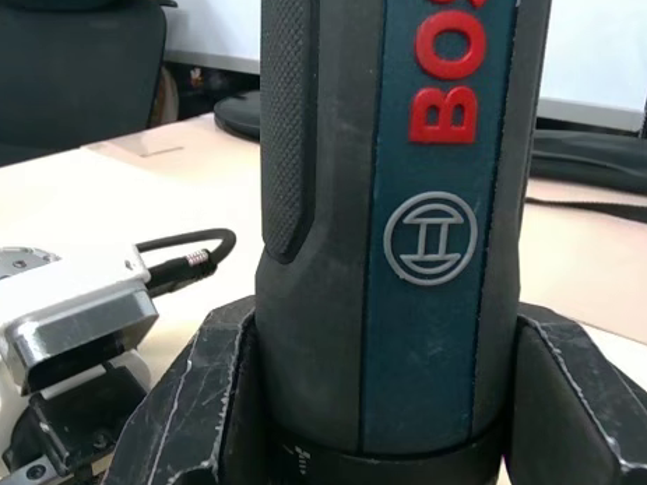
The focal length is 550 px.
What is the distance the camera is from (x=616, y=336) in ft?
1.062

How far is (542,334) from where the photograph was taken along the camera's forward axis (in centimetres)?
7.4

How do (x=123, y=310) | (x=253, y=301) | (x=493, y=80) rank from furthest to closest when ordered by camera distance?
(x=123, y=310), (x=253, y=301), (x=493, y=80)

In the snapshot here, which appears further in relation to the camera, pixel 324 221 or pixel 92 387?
pixel 92 387

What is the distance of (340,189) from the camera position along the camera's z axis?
6.4 cm

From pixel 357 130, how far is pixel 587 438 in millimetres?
42

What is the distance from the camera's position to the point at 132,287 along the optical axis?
15.8 centimetres

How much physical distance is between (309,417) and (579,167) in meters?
0.555

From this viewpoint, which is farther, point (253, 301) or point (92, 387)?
point (92, 387)

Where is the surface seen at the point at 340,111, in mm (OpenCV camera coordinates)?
(2, -15, 62)

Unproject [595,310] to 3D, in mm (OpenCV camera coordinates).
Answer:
(174, 44, 350)

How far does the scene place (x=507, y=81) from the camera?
6.3cm

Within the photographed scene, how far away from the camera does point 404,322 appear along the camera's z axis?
0.067 m

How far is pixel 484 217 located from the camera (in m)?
0.066

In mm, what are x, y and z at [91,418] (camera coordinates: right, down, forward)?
(-74, 56, 177)

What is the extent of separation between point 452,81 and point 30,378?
140 mm

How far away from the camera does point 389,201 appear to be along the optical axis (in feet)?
0.207

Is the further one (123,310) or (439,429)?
(123,310)

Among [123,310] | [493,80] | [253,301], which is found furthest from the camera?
[123,310]

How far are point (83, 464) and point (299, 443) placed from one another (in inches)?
5.00

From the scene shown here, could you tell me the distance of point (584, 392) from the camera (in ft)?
0.205
